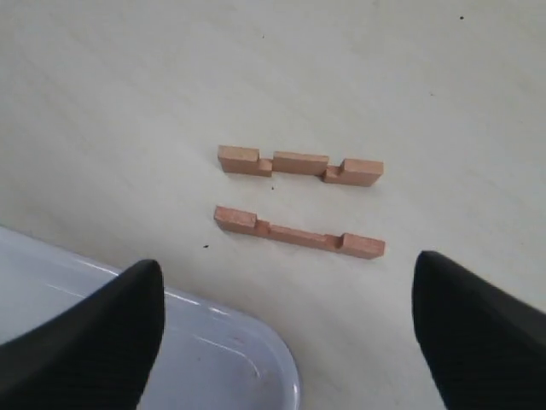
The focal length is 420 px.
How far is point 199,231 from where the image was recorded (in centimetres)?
20.5

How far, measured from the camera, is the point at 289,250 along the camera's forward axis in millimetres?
204

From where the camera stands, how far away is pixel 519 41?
0.781 feet

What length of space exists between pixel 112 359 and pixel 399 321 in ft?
0.48

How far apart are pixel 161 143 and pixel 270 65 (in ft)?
0.24

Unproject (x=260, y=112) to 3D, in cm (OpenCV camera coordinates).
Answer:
(-0.6, -4.0, 22.2)

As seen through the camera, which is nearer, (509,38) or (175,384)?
(175,384)

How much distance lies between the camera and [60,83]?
222 millimetres

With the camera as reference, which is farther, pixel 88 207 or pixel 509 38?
pixel 509 38

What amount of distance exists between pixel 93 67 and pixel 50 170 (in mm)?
59

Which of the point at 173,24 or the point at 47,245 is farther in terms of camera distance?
the point at 173,24

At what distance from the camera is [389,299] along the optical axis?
0.656 ft

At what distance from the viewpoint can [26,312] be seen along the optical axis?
0.633 ft

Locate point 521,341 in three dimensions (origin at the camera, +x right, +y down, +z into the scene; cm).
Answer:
(4.2, 2.6, 7.2)

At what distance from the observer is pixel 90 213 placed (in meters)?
0.20

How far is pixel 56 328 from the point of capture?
8.0cm

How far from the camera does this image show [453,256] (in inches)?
8.12

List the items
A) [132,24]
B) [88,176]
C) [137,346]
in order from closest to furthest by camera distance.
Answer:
[137,346]
[88,176]
[132,24]

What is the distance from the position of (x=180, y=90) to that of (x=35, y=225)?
0.10 meters

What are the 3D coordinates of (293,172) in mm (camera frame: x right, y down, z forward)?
(11, -8, 211)

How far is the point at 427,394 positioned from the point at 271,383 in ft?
0.23

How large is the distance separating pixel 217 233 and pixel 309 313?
0.06 m

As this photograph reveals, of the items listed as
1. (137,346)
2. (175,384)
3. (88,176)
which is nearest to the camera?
(137,346)
